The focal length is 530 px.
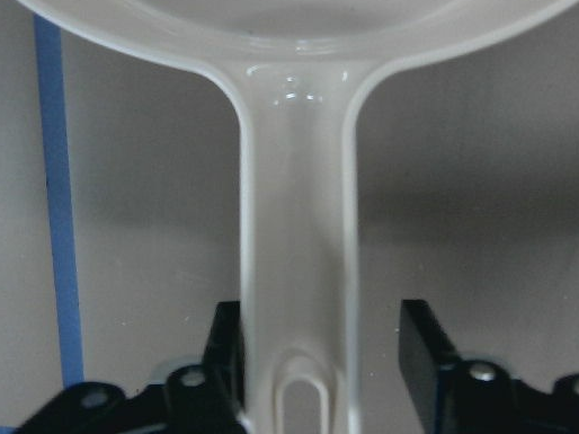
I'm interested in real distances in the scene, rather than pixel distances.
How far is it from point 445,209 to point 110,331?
0.15 metres

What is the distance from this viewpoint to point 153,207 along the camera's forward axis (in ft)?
0.69

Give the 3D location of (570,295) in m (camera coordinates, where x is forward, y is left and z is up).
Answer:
(0.217, -0.115, -0.032)

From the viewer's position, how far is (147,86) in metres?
0.20

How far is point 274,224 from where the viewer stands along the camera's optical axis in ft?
0.53

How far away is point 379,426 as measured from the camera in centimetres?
23.5

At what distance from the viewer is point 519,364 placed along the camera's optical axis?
22.6cm

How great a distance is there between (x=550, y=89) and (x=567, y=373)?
0.12 m

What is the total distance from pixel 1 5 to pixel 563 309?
0.824 feet

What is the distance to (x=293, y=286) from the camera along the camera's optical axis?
162 mm

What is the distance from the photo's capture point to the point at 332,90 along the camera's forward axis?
0.516 feet

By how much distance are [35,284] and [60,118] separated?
7.1 cm

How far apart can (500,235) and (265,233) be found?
10.5 centimetres

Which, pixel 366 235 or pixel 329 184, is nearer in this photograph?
pixel 329 184

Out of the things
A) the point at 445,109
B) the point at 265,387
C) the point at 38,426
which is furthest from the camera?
the point at 445,109

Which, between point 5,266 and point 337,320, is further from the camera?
point 5,266

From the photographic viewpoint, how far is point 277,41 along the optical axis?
0.19 m

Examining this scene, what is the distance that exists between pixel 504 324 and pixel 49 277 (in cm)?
19.1

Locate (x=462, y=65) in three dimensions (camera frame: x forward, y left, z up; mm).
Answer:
(195, -64, 56)

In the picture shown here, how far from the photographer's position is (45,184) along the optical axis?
21.0 cm

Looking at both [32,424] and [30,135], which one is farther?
[30,135]

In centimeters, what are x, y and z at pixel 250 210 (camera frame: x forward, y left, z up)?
(16.1, 1.2, 0.2)

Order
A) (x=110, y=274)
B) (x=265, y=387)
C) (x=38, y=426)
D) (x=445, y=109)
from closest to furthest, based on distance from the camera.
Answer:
(x=38, y=426), (x=265, y=387), (x=445, y=109), (x=110, y=274)
